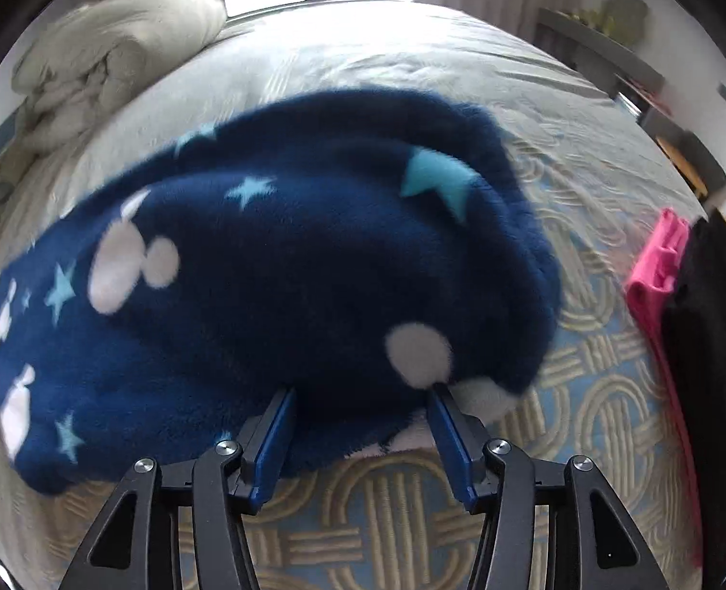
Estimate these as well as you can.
Can you tell how far the surface at (x=417, y=423) is from the camera? A rough figure will do. -> 4 inches
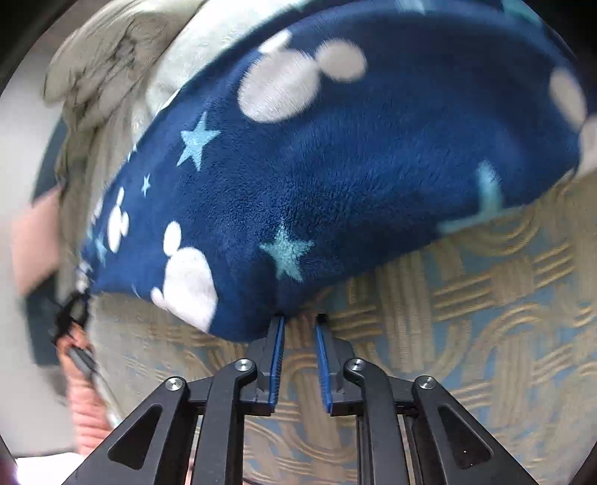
Can you tell how far the surface at (x=409, y=247) is from the camera? A rough figure will do. -> 4 inches
